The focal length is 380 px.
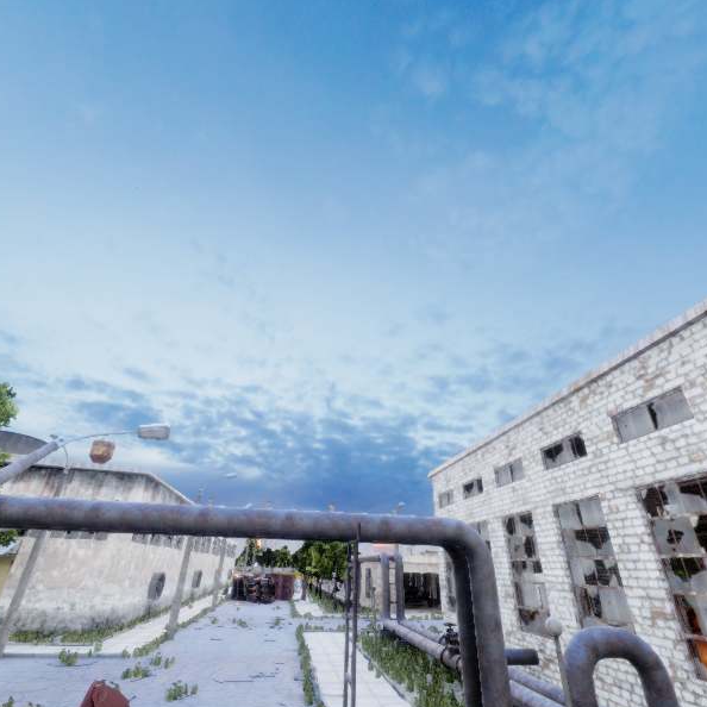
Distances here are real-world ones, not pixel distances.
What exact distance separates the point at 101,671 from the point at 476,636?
17518 mm

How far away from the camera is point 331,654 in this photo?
21.0m

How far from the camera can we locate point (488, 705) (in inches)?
298

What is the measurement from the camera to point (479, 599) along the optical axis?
27.7 feet

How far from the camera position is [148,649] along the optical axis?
19.4 m

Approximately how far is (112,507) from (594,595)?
114ft

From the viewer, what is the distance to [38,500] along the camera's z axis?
26.0 ft

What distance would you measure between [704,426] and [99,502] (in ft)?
52.1

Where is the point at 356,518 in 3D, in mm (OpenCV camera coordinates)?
(67, 3852, 8759)

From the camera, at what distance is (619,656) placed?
8.34 metres

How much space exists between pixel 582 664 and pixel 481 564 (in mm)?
2724

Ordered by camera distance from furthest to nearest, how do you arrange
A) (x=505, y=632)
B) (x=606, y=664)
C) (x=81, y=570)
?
(x=81, y=570) → (x=505, y=632) → (x=606, y=664)

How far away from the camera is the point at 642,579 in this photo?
40.4 feet

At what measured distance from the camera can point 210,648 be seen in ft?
70.4

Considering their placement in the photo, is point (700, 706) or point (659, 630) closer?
point (700, 706)

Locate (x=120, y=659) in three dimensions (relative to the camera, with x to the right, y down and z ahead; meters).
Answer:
(-11.35, 15.02, 18.26)

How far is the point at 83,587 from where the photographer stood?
24.3 metres

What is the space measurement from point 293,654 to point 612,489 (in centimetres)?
1854

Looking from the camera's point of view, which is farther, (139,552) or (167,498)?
(167,498)

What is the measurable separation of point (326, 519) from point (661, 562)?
439 inches

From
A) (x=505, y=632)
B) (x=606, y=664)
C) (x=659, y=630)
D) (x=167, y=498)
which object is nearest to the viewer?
(x=659, y=630)

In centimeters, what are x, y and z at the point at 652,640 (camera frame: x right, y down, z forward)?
(929, 897, 1174)

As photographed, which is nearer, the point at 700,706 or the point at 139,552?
the point at 700,706
